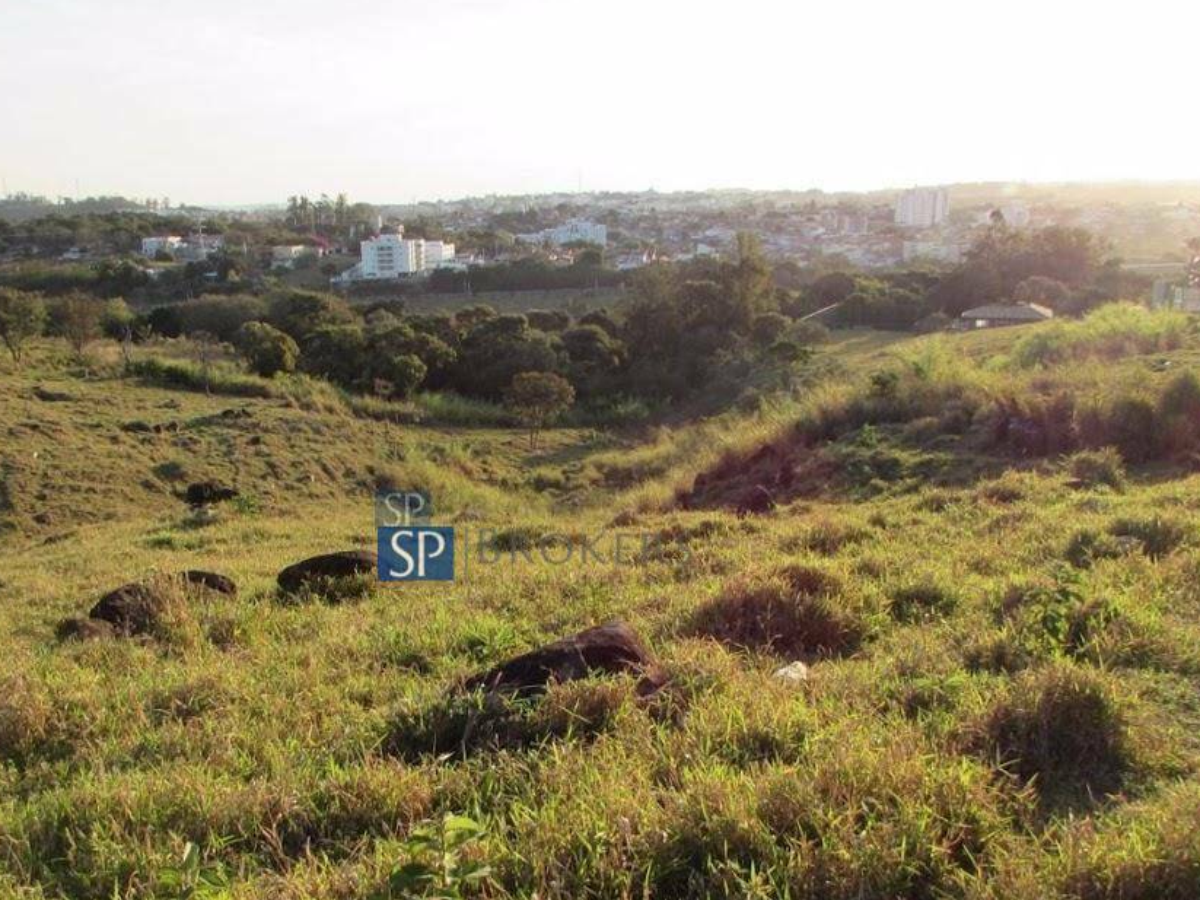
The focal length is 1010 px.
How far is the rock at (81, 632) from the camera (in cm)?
573.8
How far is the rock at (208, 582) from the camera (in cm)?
657.0
